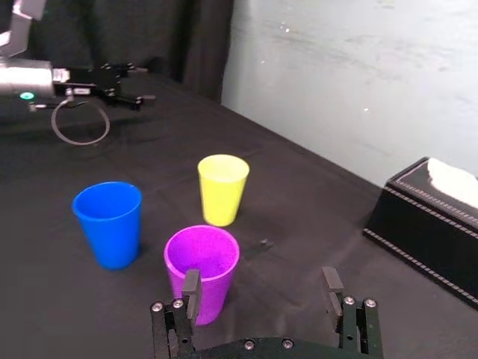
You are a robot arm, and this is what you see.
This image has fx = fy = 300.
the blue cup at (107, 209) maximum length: 94 millimetres
